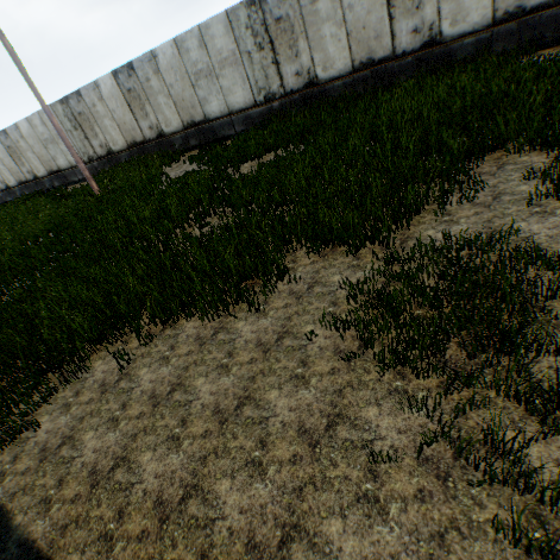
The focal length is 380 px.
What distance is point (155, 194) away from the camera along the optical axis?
10.7m

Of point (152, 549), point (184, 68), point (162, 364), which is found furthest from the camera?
point (184, 68)

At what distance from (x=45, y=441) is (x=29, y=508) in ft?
2.91

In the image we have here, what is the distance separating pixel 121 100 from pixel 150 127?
1.59m

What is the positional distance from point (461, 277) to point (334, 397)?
192 centimetres

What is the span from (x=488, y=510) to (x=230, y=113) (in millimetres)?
15417

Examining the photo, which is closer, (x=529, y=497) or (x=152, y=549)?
(x=529, y=497)

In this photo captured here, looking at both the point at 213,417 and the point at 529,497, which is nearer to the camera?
the point at 529,497

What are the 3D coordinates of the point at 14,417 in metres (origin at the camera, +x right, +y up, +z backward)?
(-3.65, -1.90, -4.81)

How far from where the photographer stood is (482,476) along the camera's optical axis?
258 centimetres

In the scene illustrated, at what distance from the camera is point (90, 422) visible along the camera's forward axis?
4250mm

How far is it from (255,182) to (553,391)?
7098 millimetres

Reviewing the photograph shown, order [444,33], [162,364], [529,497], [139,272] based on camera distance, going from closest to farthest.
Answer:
[529,497]
[162,364]
[139,272]
[444,33]

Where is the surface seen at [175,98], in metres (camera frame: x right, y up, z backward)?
(-4.28, 7.20, -15.83)

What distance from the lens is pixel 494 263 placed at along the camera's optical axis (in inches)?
174

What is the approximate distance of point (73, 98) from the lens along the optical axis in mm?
17968

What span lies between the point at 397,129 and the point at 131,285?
650cm

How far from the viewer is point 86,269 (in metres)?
7.75

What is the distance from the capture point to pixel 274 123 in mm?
13359

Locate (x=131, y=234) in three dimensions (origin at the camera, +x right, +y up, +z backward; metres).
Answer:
(-3.55, 1.03, -8.92)

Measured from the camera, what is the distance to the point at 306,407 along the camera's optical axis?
138 inches

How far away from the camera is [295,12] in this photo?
1249 centimetres

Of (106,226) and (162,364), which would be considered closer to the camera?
(162,364)
